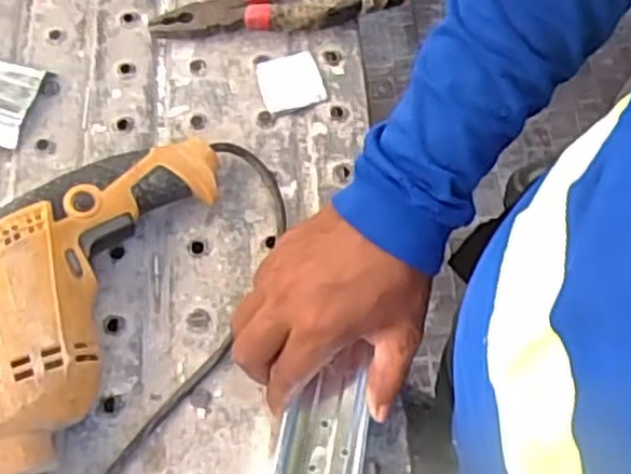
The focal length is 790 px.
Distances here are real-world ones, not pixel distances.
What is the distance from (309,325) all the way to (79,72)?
297 mm

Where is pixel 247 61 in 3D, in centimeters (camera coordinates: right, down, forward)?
(-5.2, -13.5, 59.4)

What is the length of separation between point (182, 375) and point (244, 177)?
0.141 meters

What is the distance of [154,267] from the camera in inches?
20.71

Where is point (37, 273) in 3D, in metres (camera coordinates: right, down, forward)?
(-0.159, 0.020, 0.457)

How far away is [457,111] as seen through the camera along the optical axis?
39.7 centimetres

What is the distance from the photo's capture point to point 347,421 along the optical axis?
0.475 metres

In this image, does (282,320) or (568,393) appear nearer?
(568,393)

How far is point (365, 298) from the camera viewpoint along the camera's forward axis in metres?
0.422

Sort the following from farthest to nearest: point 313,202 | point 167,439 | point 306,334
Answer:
point 313,202
point 167,439
point 306,334

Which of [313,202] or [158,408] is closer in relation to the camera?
[158,408]

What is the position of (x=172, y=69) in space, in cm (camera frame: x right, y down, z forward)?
(-10.9, -12.8, 59.5)

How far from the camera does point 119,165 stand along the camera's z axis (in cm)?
50.8

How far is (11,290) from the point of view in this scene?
0.449 metres

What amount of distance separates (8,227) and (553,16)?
32.6 centimetres

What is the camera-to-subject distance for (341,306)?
1.379ft

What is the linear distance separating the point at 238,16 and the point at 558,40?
285mm

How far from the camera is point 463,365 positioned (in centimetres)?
41.1

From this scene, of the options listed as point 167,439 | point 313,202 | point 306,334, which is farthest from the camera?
point 313,202

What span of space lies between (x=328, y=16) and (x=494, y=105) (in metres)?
0.240

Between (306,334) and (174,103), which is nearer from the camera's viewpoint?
(306,334)

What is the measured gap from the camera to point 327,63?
23.50 inches

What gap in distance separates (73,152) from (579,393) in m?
0.410
